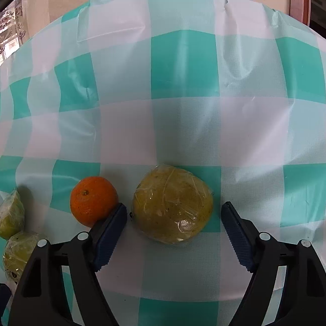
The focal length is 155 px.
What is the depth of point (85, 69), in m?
0.103
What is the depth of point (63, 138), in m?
0.136
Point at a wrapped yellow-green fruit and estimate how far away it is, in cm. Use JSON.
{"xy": [173, 203], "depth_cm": 9.7}
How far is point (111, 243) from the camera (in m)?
0.083
